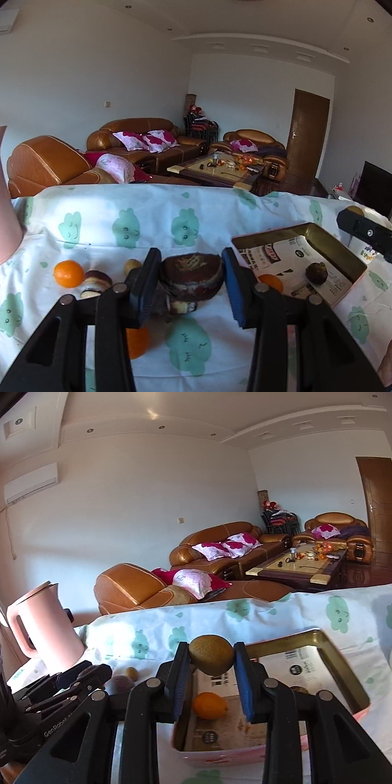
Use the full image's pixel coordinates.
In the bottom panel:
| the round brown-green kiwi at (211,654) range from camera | 10.4cm. |
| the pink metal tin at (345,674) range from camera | 14.9cm. |
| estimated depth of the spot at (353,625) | 21.4cm. |
